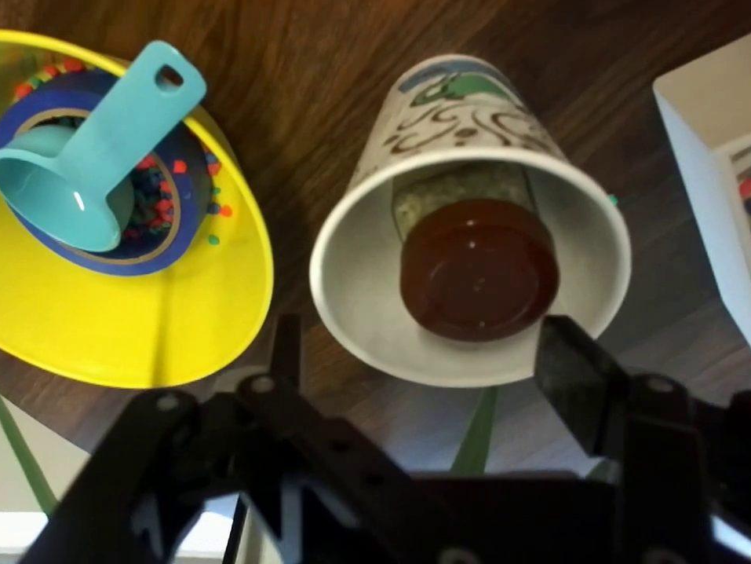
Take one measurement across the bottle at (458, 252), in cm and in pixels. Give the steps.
Real span ≈ 4.1 cm
Opposite edges: (401, 259), (552, 243)
Span in pixels = sqrt((552 - 401)^2 + (259 - 243)^2) = 152 px
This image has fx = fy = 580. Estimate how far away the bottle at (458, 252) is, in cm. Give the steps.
Distance = focal length * real span / span in pixels = 580 * 4.1 / 152 = 15.6 cm
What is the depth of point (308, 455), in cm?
9.1
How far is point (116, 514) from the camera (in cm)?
8.4
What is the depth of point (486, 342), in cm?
17.6
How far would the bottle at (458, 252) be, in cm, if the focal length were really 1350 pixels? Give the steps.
Distance = focal length * real span / span in pixels = 1350 * 4.1 / 152 = 36.4 cm
